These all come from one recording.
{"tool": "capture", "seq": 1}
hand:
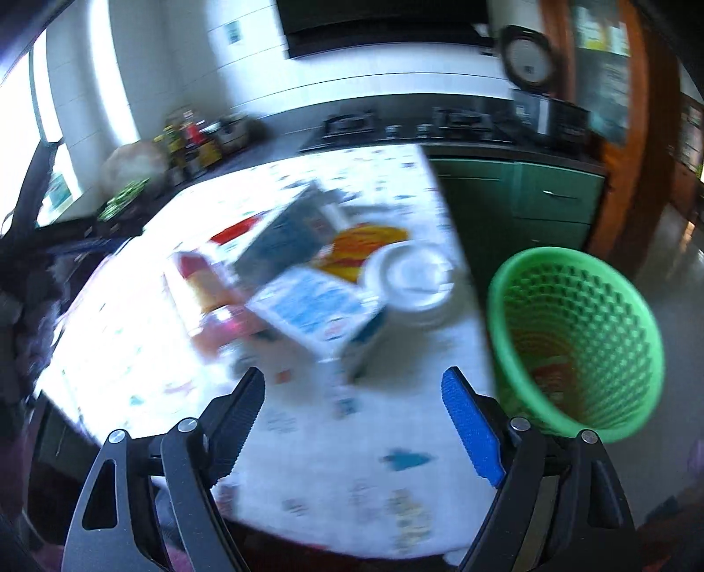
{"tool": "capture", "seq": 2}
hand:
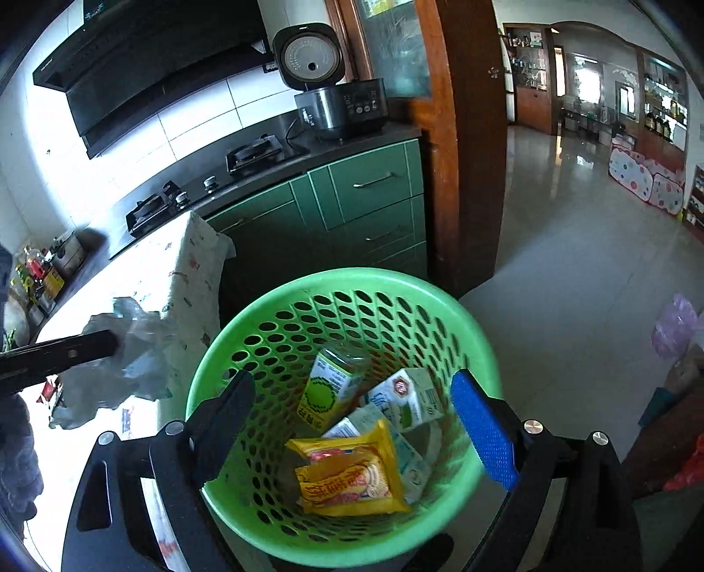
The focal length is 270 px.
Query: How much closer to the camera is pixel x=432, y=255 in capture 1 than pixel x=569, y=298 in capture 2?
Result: 78.4cm
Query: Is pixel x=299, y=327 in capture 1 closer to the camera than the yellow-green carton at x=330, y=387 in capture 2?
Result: Yes
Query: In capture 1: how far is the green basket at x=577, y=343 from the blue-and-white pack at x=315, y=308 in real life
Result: 44.1cm
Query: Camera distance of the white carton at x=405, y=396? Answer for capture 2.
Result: 27.6cm
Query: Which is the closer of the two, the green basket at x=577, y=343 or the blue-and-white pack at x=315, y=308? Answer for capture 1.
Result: The blue-and-white pack
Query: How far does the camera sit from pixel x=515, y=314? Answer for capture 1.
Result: 35.5cm
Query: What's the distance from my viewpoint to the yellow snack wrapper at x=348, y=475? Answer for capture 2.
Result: 19.3cm
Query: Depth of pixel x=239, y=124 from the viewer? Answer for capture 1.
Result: 96.2cm
